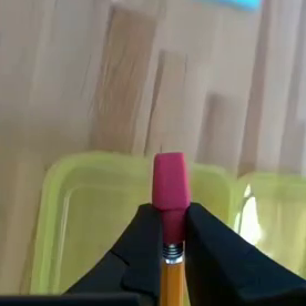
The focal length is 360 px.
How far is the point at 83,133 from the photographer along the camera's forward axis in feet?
0.82

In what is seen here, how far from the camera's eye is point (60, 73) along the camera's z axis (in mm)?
240

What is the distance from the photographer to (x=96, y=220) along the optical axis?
256 millimetres

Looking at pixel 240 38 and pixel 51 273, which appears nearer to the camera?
pixel 51 273

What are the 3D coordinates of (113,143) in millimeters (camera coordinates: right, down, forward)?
(-29, -7, 259)

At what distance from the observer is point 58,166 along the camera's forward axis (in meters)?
0.24

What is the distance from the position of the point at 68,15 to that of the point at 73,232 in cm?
14.9

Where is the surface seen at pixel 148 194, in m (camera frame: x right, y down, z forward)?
(-0.004, 0.032, 0.273)

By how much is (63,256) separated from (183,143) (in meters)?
0.12

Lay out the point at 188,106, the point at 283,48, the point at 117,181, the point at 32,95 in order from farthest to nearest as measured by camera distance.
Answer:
the point at 283,48
the point at 188,106
the point at 117,181
the point at 32,95

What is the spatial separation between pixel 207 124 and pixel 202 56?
0.180 ft

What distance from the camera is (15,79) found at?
227 millimetres

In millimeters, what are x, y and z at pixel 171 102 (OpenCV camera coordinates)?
(14, -39, 279)

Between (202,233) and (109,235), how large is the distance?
7.35 inches

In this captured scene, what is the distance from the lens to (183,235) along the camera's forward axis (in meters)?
0.09

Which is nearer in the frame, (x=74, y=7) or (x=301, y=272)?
(x=74, y=7)

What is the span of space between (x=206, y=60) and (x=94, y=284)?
25.6 cm

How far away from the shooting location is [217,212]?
27.5 centimetres

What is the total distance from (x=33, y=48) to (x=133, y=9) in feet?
0.26

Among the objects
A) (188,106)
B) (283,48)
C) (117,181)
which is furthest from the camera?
(283,48)

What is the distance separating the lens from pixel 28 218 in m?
0.23

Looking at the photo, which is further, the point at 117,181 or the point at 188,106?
the point at 188,106

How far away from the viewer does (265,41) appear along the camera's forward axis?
31.7 centimetres
